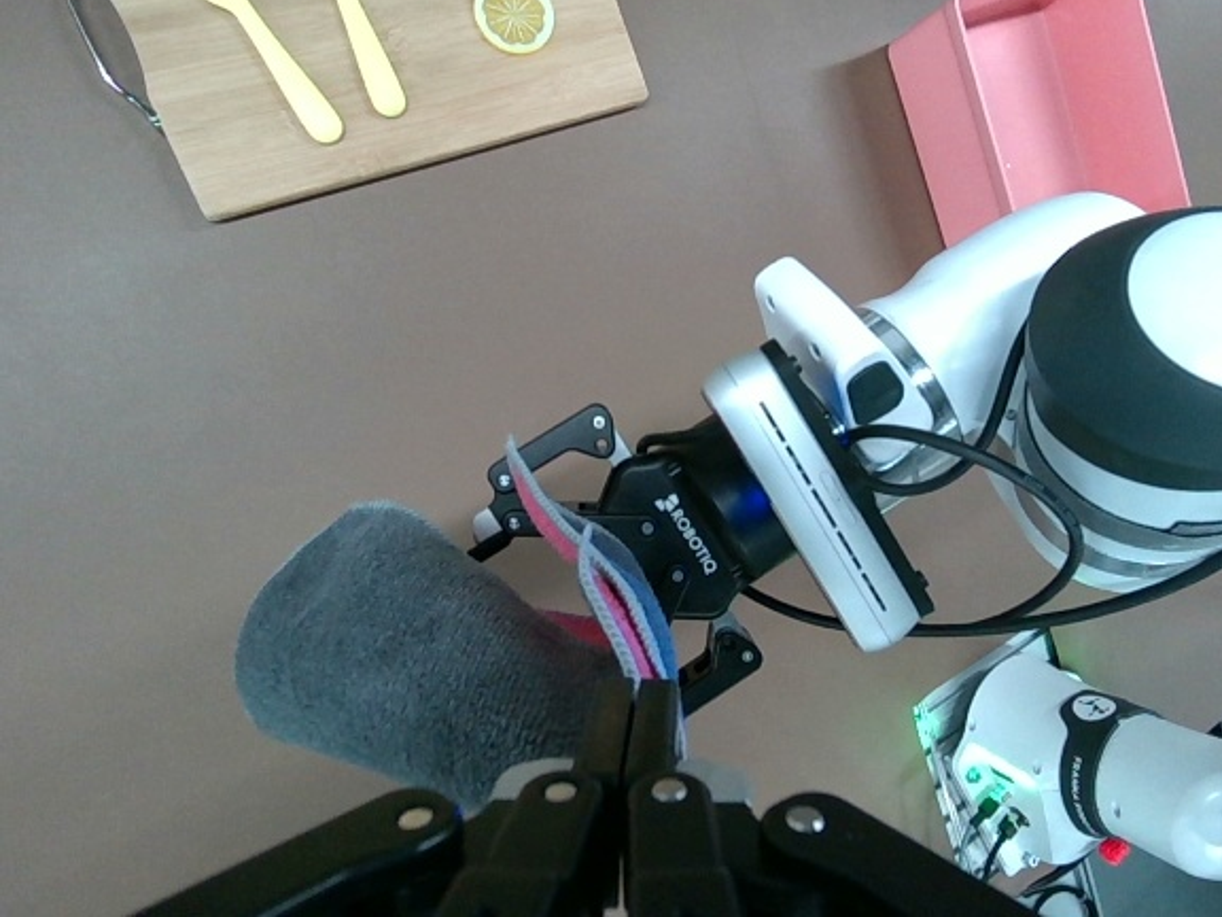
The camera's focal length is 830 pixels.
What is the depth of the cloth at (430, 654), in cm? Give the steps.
Real size ≈ 5.6 cm
Edge pixels: (353, 762), (490, 571)
Size in pixels = √((490 - 353)² + (762 - 571)²) = 235 px
Distance = focal length · real size / size in pixels = 830 · 5.6 / 235 = 19.8 cm
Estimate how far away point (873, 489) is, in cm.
31.0
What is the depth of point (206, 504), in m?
0.54
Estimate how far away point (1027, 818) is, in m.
0.80
